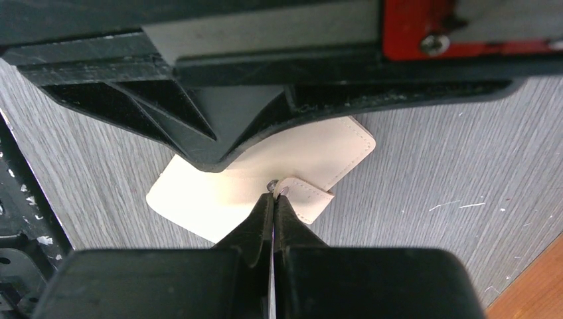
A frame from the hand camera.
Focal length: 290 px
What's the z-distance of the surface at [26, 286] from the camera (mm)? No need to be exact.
Around 191 mm
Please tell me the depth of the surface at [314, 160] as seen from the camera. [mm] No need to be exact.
Around 151 mm
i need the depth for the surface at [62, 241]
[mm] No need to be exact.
Around 181 mm
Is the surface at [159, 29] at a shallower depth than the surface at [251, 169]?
Yes
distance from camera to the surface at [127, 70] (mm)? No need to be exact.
Around 55 mm
